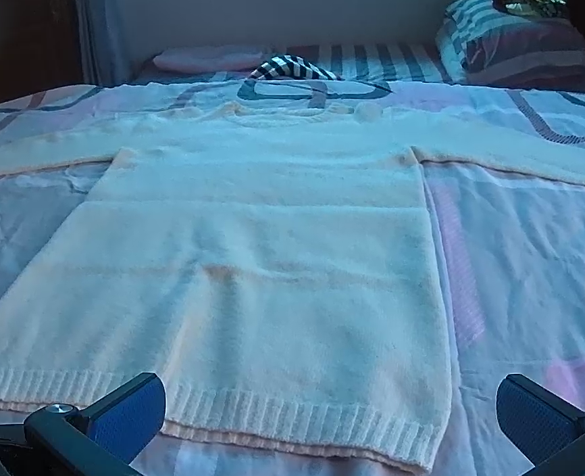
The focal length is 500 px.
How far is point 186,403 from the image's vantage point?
29.7cm

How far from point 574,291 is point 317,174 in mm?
294

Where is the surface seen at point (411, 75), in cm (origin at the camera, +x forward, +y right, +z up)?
(176.2, 43.2, 60.5)

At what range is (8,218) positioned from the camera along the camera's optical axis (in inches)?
20.45

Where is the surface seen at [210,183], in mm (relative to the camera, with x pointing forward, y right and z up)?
(546, -90, 60)

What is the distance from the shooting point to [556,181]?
52.3cm

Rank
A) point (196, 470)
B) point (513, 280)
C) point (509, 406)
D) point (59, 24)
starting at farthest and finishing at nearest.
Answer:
point (59, 24) > point (513, 280) > point (196, 470) > point (509, 406)

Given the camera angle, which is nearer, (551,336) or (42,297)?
(551,336)

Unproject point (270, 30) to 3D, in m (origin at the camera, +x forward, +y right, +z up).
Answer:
(2.209, -0.114, 0.966)

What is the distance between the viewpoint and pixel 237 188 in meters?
0.532

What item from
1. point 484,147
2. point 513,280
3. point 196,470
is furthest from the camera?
point 484,147

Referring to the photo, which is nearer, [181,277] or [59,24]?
[181,277]

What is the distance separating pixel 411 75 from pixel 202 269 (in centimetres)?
157.2

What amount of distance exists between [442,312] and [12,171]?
0.596 metres

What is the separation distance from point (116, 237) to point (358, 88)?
20.01 inches

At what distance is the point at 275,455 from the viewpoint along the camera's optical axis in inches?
10.59

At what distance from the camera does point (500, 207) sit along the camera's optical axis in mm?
477

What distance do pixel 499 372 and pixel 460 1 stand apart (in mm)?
1978

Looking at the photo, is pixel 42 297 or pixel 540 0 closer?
pixel 42 297

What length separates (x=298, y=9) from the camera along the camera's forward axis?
2156 millimetres

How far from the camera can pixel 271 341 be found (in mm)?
340

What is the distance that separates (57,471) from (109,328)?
301 millimetres

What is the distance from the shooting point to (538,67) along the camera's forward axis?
1473 millimetres
